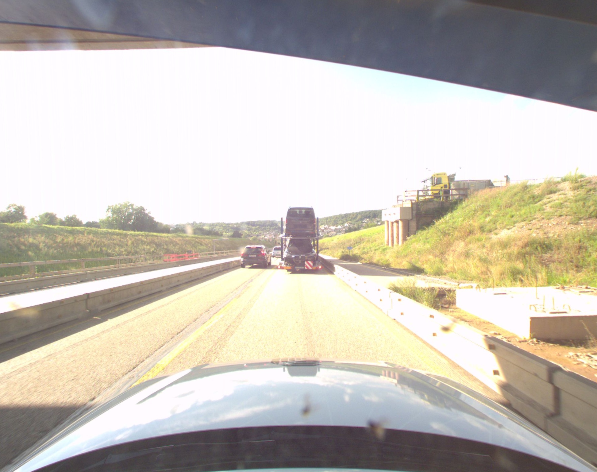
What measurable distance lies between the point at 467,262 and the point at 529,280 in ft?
10.1

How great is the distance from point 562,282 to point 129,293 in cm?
1439

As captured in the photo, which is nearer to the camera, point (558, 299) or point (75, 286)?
point (558, 299)

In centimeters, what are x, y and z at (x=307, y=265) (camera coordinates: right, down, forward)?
(48, 164, 1638)

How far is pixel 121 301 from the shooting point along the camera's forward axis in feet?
25.7

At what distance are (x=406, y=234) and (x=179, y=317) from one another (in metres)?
27.2

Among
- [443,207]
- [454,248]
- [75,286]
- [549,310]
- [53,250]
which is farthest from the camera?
[53,250]

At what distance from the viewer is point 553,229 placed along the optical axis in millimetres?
15118

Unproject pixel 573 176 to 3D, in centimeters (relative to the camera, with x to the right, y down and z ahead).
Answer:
(1646, -351, 1840)

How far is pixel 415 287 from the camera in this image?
9819mm

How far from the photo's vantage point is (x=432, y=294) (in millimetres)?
9469

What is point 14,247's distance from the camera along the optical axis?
46.9m

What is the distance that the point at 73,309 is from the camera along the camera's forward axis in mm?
6183

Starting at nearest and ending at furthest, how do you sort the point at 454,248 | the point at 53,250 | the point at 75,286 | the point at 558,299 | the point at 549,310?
the point at 549,310 < the point at 558,299 < the point at 75,286 < the point at 454,248 < the point at 53,250

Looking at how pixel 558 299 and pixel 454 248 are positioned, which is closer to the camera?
pixel 558 299

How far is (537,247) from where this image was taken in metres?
14.3

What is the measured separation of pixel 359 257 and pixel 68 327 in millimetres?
24721

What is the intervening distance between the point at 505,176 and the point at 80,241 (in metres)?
76.6

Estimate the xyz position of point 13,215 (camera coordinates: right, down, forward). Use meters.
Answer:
(-61.39, -4.21, 62.67)

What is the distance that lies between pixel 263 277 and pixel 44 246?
58.8 metres

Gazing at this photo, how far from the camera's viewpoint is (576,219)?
1492 cm

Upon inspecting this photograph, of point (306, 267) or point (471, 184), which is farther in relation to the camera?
point (471, 184)

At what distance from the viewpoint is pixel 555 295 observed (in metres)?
8.15
